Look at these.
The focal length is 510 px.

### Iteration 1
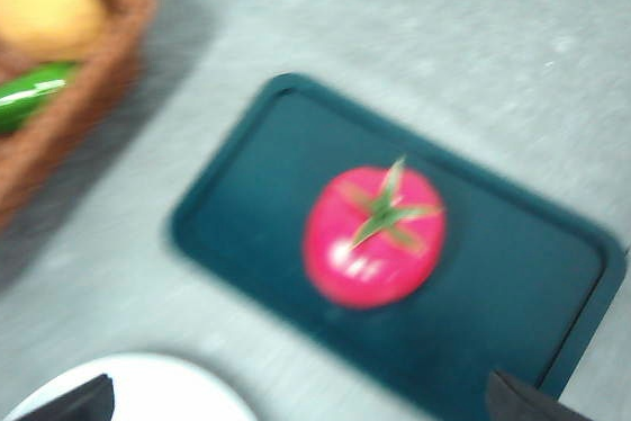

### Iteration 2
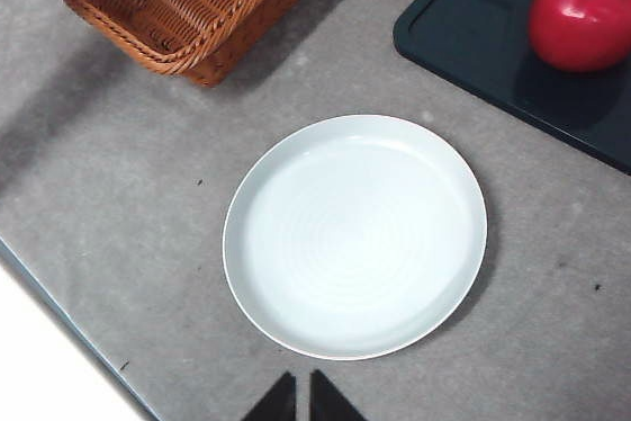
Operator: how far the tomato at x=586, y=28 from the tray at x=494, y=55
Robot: 0.077 m
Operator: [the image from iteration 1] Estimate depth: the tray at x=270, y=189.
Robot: 0.350 m
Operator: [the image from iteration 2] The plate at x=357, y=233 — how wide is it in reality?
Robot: 0.185 m
